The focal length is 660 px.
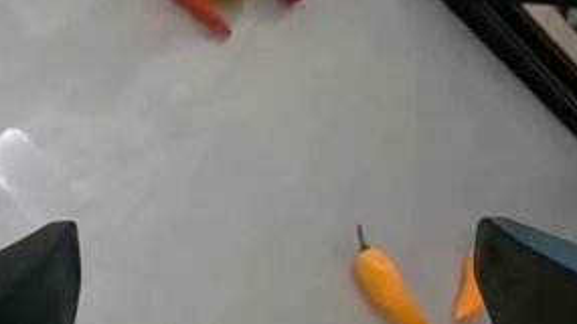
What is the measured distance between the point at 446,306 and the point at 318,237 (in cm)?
9.0

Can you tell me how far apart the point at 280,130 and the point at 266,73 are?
0.120 ft

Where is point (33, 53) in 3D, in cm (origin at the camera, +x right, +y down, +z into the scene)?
(-11.4, -4.8, 28.0)

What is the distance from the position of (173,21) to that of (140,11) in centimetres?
1.9

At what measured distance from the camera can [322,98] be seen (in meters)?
0.39

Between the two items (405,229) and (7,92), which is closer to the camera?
(7,92)

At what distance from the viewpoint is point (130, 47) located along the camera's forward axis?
318mm

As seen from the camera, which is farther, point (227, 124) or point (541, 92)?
point (541, 92)

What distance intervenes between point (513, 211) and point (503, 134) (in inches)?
2.71

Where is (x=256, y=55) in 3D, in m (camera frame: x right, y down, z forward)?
(-0.019, -0.061, 0.373)

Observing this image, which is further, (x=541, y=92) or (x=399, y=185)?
(x=541, y=92)

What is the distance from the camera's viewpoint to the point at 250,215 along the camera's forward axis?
12.50 inches

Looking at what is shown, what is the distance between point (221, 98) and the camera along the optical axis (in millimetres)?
341

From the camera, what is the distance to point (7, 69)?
0.27m

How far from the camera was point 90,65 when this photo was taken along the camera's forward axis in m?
0.30

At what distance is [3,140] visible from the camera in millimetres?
254

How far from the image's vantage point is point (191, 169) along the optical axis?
0.31 meters

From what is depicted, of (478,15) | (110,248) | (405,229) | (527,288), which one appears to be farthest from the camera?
(478,15)

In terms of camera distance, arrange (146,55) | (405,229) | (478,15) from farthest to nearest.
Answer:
(478,15) → (405,229) → (146,55)

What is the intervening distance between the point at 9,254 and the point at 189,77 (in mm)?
251

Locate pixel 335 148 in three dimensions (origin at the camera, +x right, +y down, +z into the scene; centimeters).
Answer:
(2.5, -0.8, 38.0)

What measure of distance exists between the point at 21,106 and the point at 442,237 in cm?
25.4

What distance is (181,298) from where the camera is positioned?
0.899 feet
